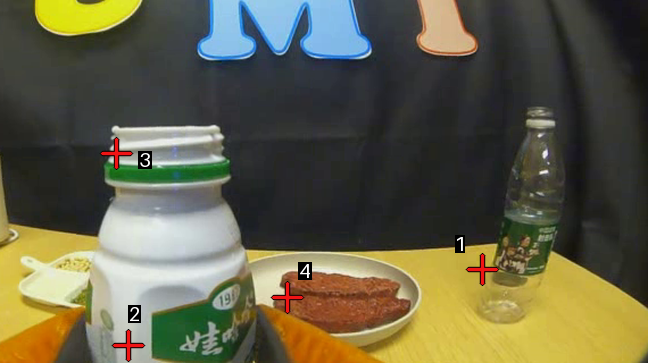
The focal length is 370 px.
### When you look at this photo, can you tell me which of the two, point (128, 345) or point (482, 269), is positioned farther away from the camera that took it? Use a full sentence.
Comparing point (482, 269) and point (128, 345), the more distant object is point (482, 269).

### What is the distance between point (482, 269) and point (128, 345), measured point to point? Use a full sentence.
Between point (482, 269) and point (128, 345), the distance is 48.5cm.

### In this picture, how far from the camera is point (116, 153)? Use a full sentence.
By my estimate, point (116, 153) is 8.9cm from the camera.

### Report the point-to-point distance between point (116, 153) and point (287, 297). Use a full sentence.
distance from point (116, 153) to point (287, 297) is roughly 24.9cm

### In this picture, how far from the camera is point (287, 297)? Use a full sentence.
Looking through the camera, point (287, 297) is about 30.4cm away.

